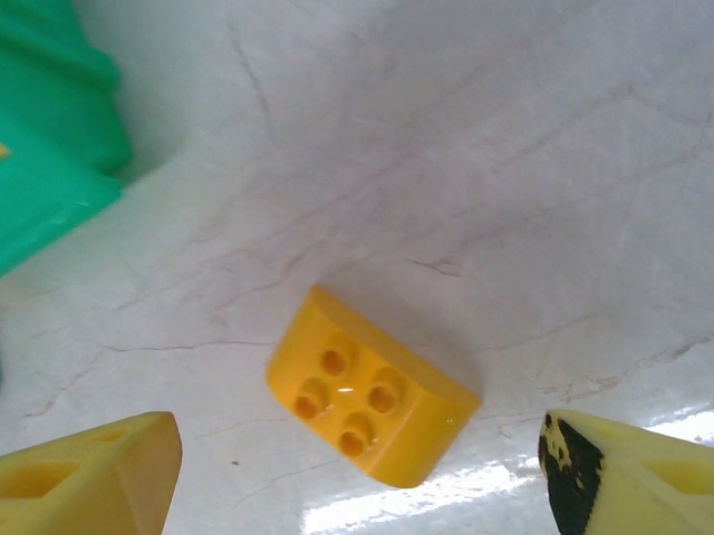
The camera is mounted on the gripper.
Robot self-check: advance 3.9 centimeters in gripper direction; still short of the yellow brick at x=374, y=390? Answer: No.
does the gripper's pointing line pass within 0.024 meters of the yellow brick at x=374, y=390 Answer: Yes.
